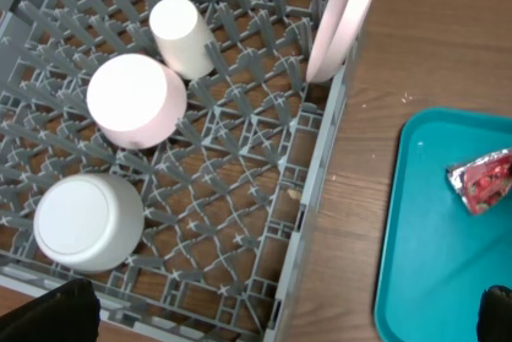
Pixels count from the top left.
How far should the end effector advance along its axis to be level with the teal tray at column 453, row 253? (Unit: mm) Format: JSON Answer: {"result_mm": 308}
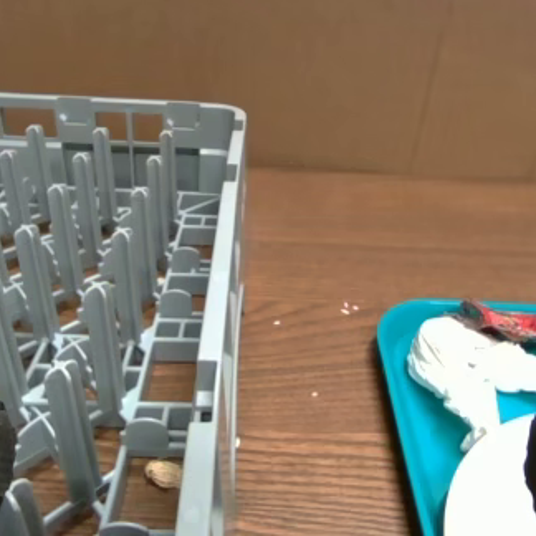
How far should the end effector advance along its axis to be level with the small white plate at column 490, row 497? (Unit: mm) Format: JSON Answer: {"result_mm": 103}
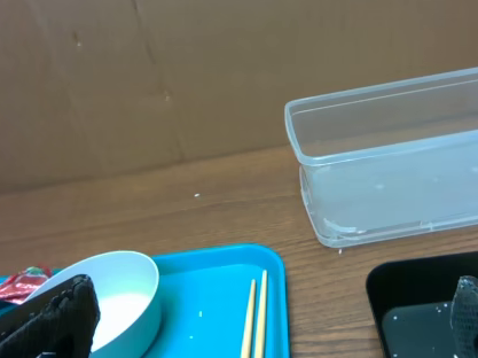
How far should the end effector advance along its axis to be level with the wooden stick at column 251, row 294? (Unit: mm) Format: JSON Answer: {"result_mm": 181}
